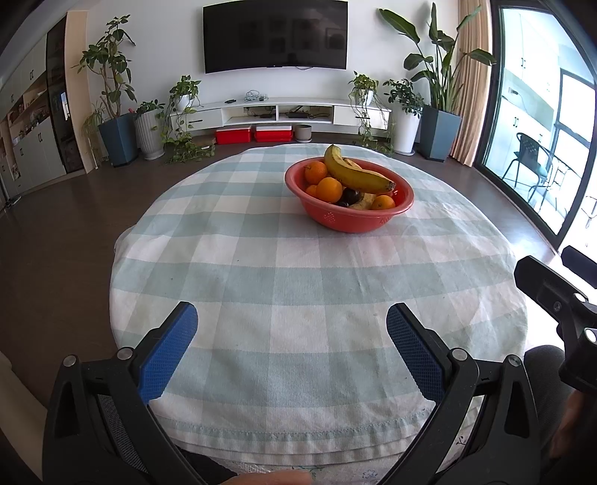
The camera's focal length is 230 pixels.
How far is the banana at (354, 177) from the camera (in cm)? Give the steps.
True size ≈ 3.5 cm
Opposite edges: (348, 188), (361, 167)
Apparent size = √((361 − 348)² + (188 − 167)²) = 25 px
Distance = focal length × true size ÷ apparent size = 230 × 3.5 ÷ 25 = 32.2 cm
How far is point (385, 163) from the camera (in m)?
0.532
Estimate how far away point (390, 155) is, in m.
1.837
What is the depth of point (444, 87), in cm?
144.1
